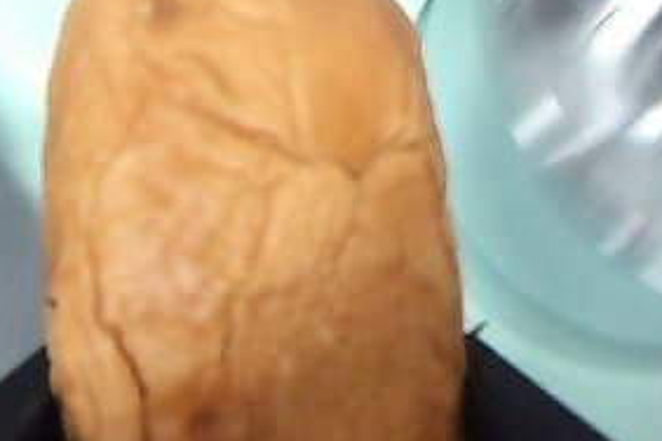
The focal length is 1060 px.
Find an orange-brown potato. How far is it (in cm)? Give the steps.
Position in the image: (252, 275)
Opposite edges: (51, 319), (459, 298)
Size in pixels = √((459 − 51)² + (319 − 298)²) = 409 px
Actual size ≈ 4.0 cm
Depth = focal length × actual size / size in pixels = 1060 × 4.0 / 409 = 10.4 cm
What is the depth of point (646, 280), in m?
0.25
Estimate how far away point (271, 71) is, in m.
0.10
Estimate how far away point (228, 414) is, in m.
0.09
